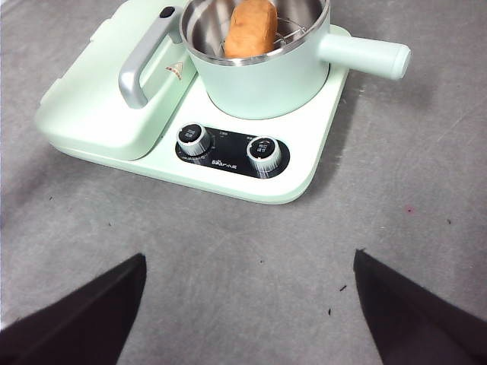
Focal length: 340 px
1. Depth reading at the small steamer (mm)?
336
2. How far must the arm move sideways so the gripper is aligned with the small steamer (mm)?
right: 9
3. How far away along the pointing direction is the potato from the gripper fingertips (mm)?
281
